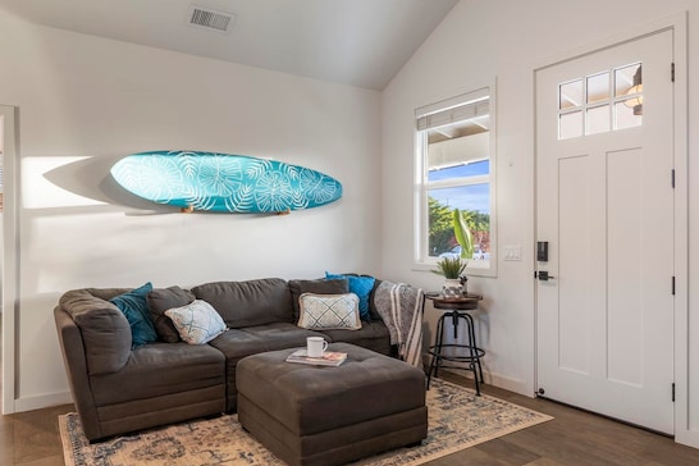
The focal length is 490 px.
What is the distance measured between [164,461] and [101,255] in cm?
174

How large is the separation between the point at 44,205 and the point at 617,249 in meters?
3.92

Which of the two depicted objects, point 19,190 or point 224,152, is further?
point 224,152

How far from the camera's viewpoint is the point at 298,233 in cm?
463

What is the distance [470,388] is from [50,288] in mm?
3222

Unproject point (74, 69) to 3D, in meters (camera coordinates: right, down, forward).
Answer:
(-2.01, -1.20, 3.51)

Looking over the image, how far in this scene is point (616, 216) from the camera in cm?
323

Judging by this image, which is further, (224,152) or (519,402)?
(224,152)

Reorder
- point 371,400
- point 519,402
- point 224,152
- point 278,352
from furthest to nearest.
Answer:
point 224,152 → point 519,402 → point 278,352 → point 371,400

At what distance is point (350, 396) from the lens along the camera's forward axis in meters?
2.45

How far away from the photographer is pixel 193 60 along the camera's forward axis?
4.03m

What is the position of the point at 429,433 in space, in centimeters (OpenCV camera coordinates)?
(47, 119, 292)

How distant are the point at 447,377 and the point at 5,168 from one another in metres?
3.72

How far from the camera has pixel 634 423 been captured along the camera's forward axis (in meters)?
3.12

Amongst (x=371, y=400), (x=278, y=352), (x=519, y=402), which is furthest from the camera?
(x=519, y=402)

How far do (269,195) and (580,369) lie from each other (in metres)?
2.78

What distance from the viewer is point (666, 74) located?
117 inches

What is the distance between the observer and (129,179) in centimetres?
363

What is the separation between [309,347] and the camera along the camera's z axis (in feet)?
9.13

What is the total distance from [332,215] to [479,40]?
2.04 metres

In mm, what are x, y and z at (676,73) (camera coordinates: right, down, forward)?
(1894, -924, 2912)

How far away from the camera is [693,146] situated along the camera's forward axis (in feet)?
9.35

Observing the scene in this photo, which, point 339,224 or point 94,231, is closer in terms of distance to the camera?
point 94,231
